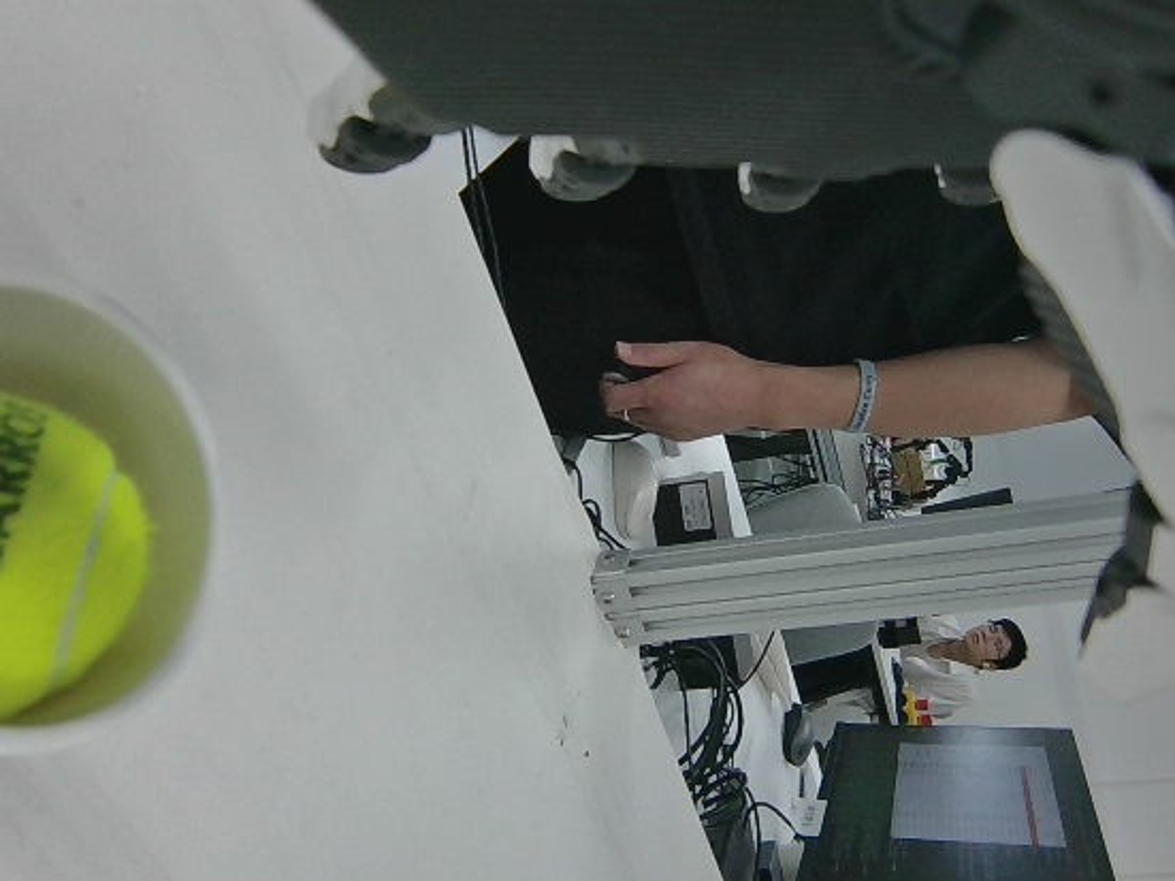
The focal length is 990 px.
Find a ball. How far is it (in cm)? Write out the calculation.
Pixel: (73, 517)
Endpoints: (74, 421), (74, 683)
Span in pixels = 683 - 421 = 262 px
Actual span ~ 6.1 cm
Depth = focal length * actual span / span in pixels = 990 * 6.1 / 262 = 23.0 cm
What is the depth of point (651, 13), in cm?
8.2
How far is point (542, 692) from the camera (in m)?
0.607
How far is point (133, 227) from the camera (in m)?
0.349
